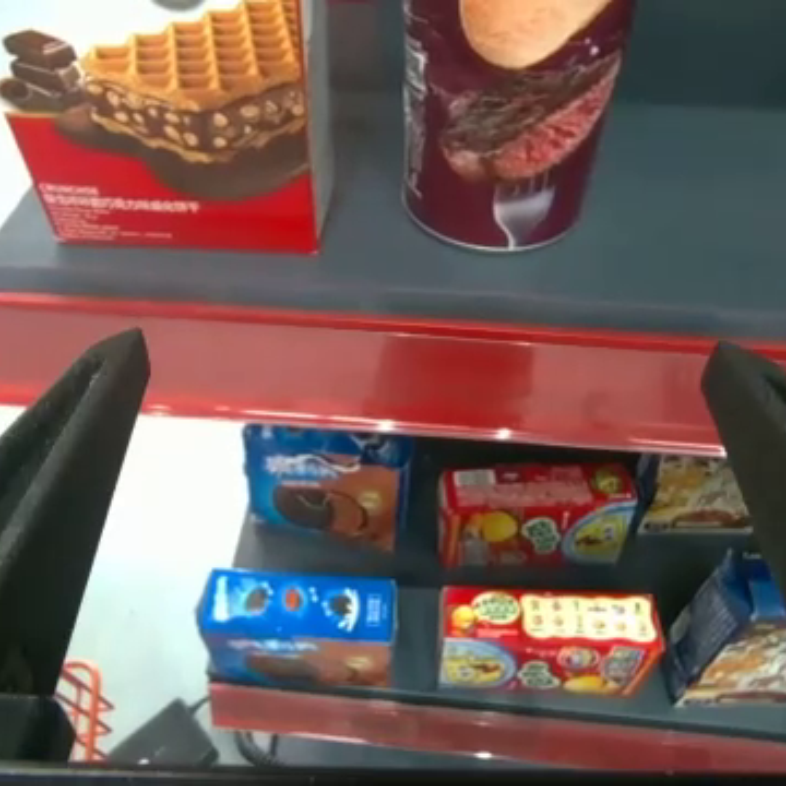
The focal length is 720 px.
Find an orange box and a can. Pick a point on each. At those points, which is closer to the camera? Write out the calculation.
Orange box: pixel (531, 640), depth ≈ 46.9 cm
Can: pixel (511, 66), depth ≈ 19.6 cm
Compare the depths: 19.6 < 46.9
Answer: can
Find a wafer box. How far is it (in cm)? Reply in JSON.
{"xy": [162, 94], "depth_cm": 20.6}
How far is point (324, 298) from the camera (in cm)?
23.5
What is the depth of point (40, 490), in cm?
8.9
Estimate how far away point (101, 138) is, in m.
0.219
